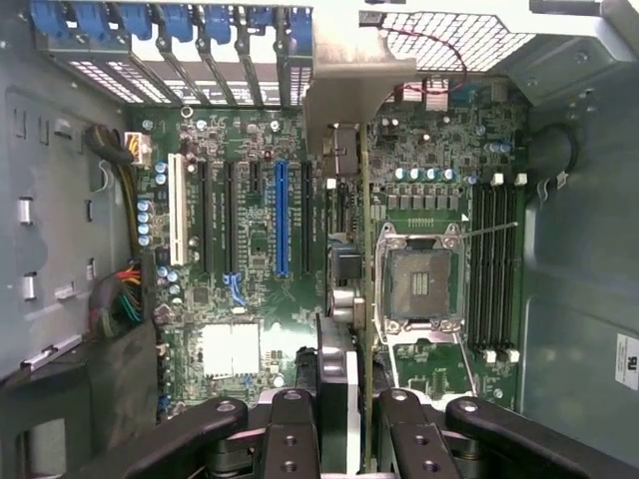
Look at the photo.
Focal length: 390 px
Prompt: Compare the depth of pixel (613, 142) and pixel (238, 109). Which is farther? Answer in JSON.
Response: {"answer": "pixel (238, 109)"}

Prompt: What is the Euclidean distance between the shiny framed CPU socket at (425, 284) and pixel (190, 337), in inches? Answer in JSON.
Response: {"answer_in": 7.9}

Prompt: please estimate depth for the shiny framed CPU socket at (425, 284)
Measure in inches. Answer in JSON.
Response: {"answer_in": 13.1}

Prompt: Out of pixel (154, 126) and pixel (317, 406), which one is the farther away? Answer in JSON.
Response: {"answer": "pixel (154, 126)"}

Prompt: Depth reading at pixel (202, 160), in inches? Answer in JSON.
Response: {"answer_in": 12.3}

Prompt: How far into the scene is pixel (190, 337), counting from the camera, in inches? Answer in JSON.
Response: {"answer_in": 12.7}

